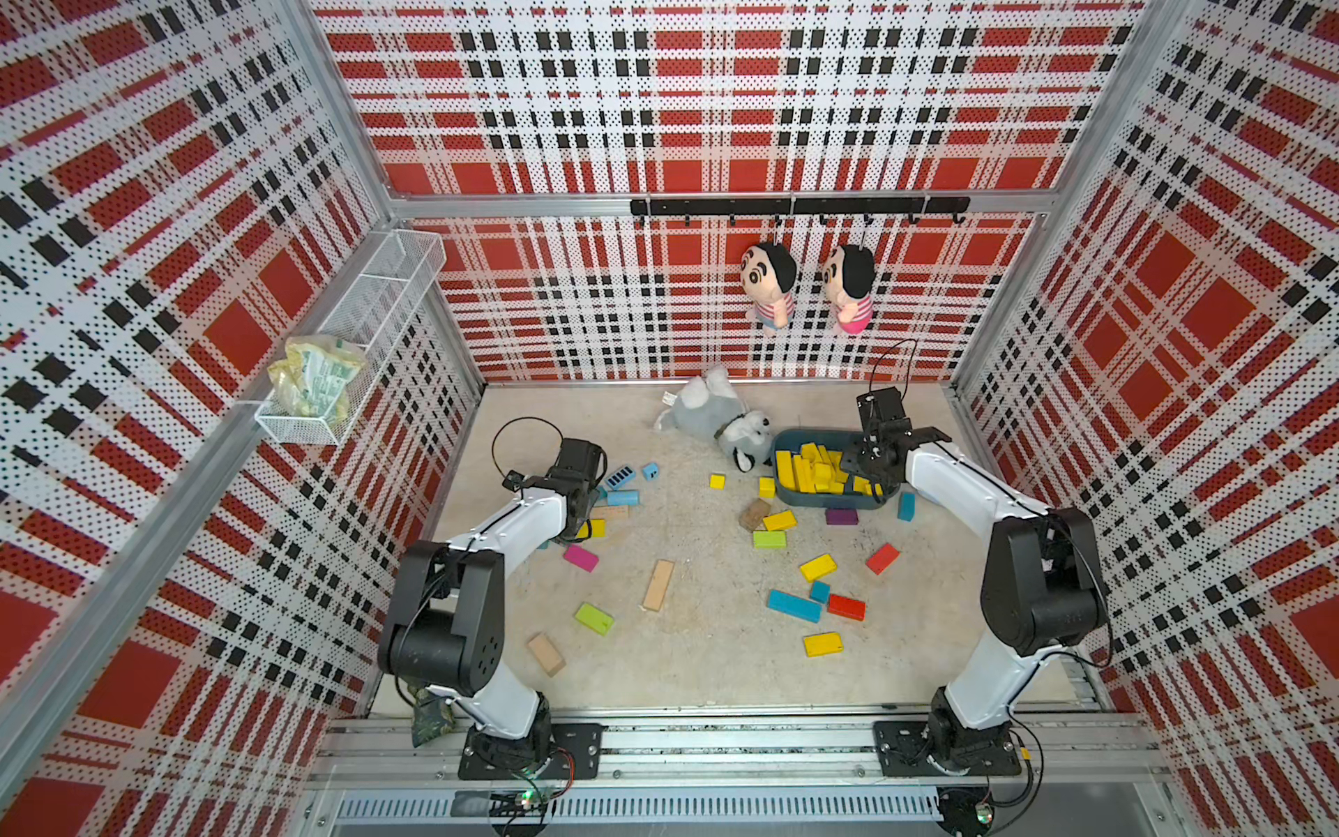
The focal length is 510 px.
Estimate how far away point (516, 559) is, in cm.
55.6
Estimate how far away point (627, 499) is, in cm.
101.9
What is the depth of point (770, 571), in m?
0.93
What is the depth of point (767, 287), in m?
0.93
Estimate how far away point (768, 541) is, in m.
0.96
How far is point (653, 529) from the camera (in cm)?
98.6
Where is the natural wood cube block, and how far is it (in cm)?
(545, 651), 82.5 cm
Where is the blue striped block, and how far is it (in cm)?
(622, 474), 105.4 cm
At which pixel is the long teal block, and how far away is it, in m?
(786, 602), 0.892 m
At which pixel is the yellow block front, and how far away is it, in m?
(825, 643), 0.846 m
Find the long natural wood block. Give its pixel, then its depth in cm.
(654, 599), 89.2 cm
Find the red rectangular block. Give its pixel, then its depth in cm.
(853, 609), 88.6 cm
